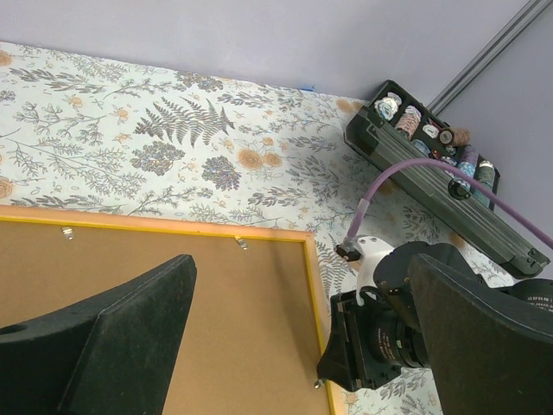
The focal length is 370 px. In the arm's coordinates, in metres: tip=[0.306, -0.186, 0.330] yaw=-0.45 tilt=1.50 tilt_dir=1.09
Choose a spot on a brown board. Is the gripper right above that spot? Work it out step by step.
Brown board: pixel (18, 271)
Where the gripper would land: (167, 388)
Error right in the image ≈ -0.167 m
Error up in the image ≈ 0.094 m
Image right, in the arm's axes = (cos(yaw), sin(yaw)) = (cos(-0.45), sin(-0.45)) = (0.900, -0.435)
Image up, in the arm's axes = (-sin(yaw), cos(yaw)) = (0.435, 0.900)
Move = error right · image right + error up · image up = -0.167 · (0.900, -0.435) + 0.094 · (0.435, 0.900) = (-0.109, 0.157) m
Target = tip + move = (0.306, -0.186) + (-0.109, 0.157) = (0.197, -0.029) m
Length of the move = √((-0.109)² + 0.157²) = 0.191 m
Lined up (within 0.02 m)? 0.191 ≥ 0.02, so no
